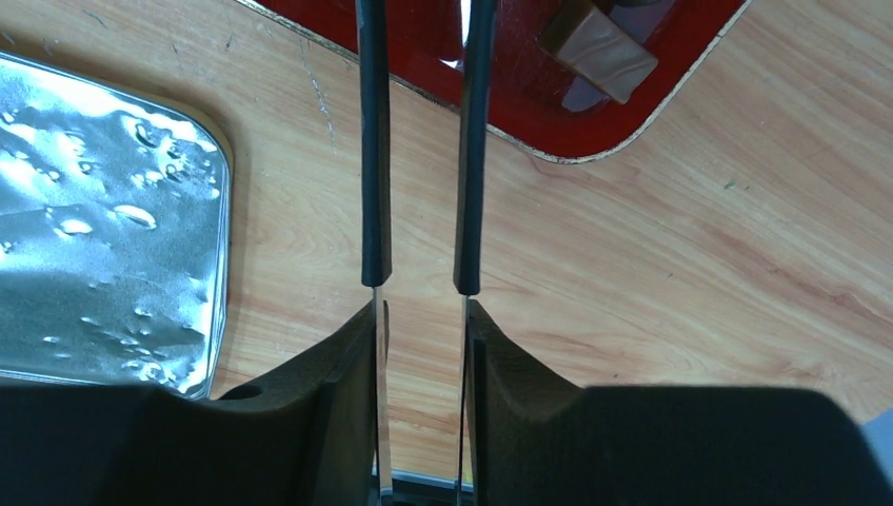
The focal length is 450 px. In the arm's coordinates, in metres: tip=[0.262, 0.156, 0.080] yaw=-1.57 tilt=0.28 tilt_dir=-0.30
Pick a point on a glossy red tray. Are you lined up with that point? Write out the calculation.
Glossy red tray: at (553, 115)
Going straight down, the gripper lands at: (417, 214)
Offset right in the picture ≈ 0.053 m
Offset up in the picture ≈ 0.045 m
Picture right, in the arm's axes = (cos(yaw), sin(yaw)) = (cos(-1.57), sin(-1.57)) = (0.001, -1.000)
Picture up, in the arm's axes = (-sin(yaw), cos(yaw)) = (1.000, 0.001)
Move = offset right * picture right + offset up * picture up = 0.053 * (0.001, -1.000) + 0.045 * (1.000, 0.001) = (0.045, -0.053) m
New position = tip + move = (0.262, 0.156) + (0.045, -0.053) = (0.307, 0.103) m
Length of the move = sqrt(0.045^2 + (-0.053)^2) = 0.070 m
Lined up (within 0.02 m)? 0.070 >= 0.02, so no
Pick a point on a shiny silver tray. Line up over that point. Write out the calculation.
Shiny silver tray: at (116, 168)
Going straight down, the gripper lands at: (417, 214)
Offset right in the picture ≈ -0.118 m
Offset up in the picture ≈ 0.028 m
Picture right, in the arm's axes = (cos(yaw), sin(yaw)) = (cos(-1.57), sin(-1.57)) = (0.001, -1.000)
Picture up, in the arm's axes = (-sin(yaw), cos(yaw)) = (1.000, 0.001)
Move = offset right * picture right + offset up * picture up = -0.118 * (0.001, -1.000) + 0.028 * (1.000, 0.001) = (0.028, 0.118) m
New position = tip + move = (0.262, 0.156) + (0.028, 0.118) = (0.290, 0.274) m
Length of the move = sqrt(0.028^2 + 0.118^2) = 0.121 m
Lined up before moving (within 0.02 m)? 0.121 >= 0.02, so no
